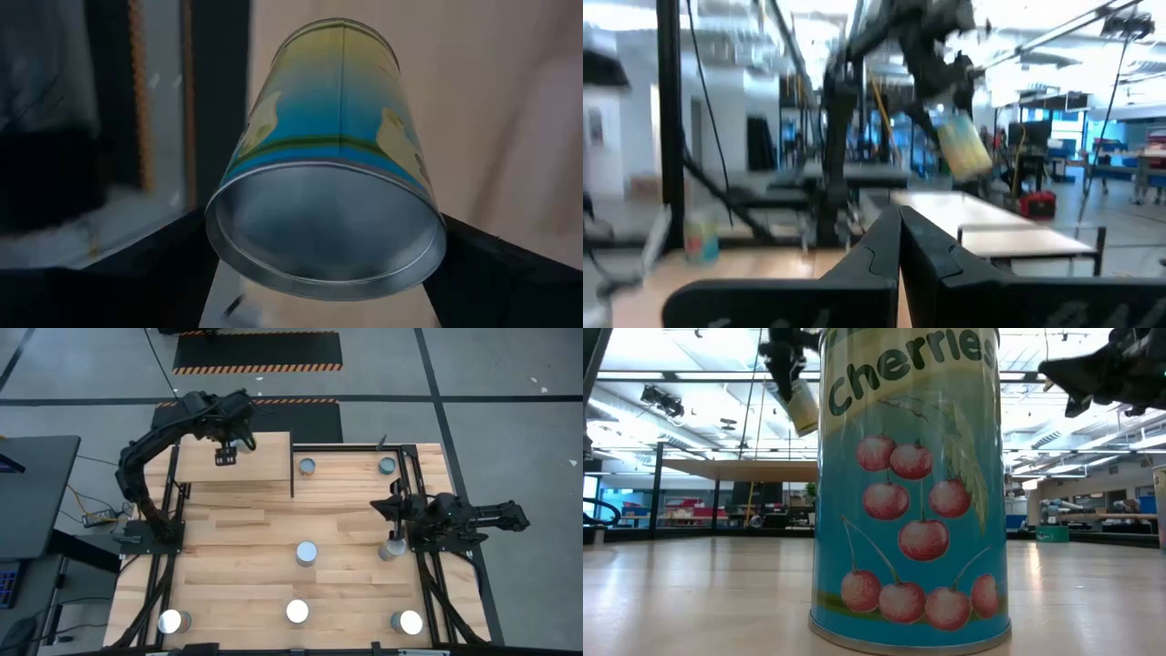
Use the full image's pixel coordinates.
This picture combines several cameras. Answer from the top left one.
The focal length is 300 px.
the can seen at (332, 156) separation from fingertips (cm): 4.1
